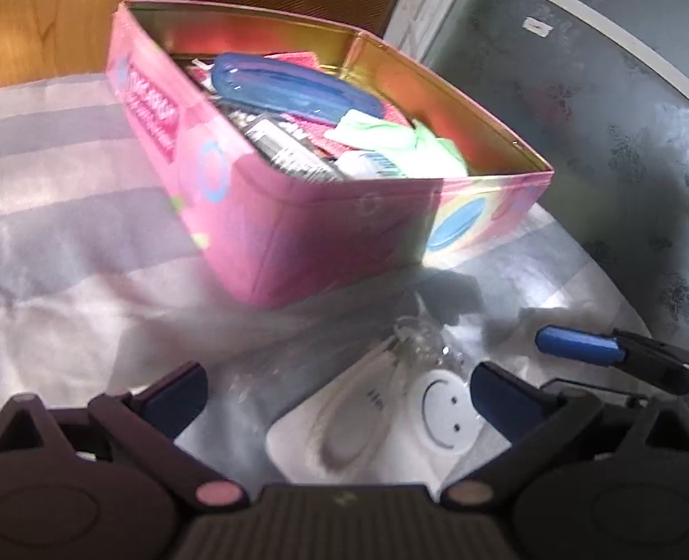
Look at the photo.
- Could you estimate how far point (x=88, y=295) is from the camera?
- 0.162 metres
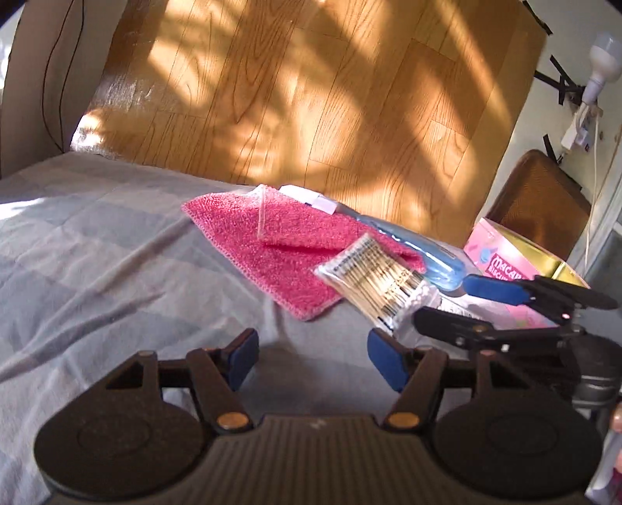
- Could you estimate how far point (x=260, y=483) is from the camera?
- 0.040 metres
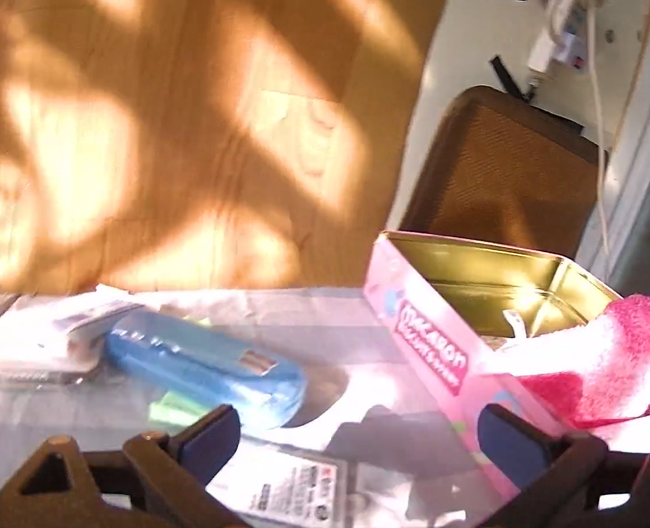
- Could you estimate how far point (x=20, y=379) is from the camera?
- 0.235 metres
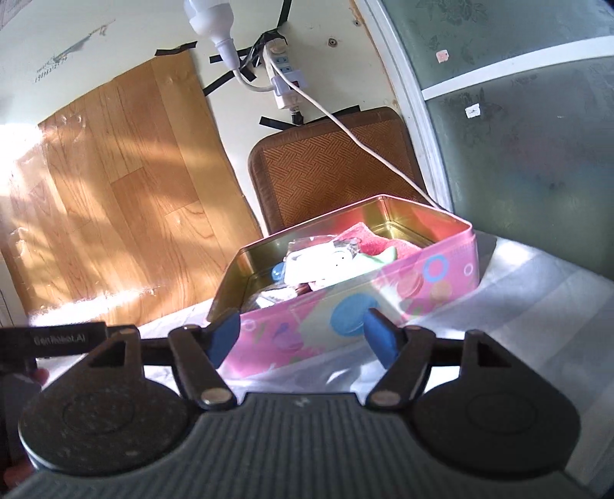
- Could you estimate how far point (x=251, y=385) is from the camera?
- 0.261 metres
